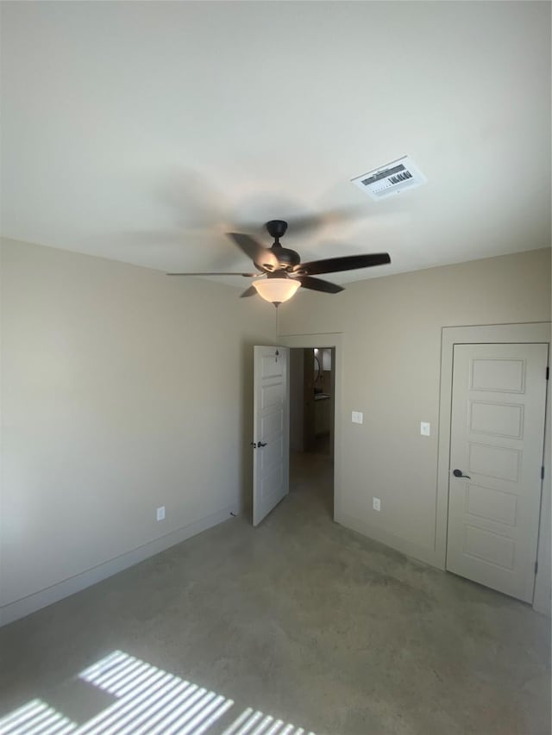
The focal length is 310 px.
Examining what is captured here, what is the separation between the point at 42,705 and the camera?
1.74 metres

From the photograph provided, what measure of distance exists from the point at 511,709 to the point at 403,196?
283cm

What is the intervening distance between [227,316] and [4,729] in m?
3.27

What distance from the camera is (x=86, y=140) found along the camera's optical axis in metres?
1.21

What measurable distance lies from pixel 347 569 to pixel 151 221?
3.23 meters

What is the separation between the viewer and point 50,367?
239 centimetres

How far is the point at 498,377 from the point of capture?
2.56 m

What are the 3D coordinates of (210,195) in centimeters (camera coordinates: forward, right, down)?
(157, -32, -86)

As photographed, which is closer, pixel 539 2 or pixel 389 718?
pixel 539 2

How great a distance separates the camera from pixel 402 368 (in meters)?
3.11

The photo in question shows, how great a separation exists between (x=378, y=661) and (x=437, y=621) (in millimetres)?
618

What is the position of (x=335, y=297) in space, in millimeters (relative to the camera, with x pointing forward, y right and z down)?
(3570, 680, -792)

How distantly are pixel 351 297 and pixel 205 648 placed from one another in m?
3.22

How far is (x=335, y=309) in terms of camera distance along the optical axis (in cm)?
358

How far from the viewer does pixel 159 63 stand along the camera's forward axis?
896 millimetres

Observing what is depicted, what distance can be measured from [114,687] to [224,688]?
2.11 ft

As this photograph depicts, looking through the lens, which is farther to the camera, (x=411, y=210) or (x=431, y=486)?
(x=431, y=486)

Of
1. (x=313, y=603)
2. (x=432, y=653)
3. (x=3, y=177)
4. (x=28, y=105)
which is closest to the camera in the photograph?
(x=28, y=105)

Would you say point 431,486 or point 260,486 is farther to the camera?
point 260,486

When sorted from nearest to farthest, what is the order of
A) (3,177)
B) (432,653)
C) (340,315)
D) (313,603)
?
(3,177)
(432,653)
(313,603)
(340,315)

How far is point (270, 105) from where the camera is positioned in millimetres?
1036

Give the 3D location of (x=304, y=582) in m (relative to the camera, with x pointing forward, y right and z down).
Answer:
(2.71, 0.24, 1.85)

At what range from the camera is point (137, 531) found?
2.95m
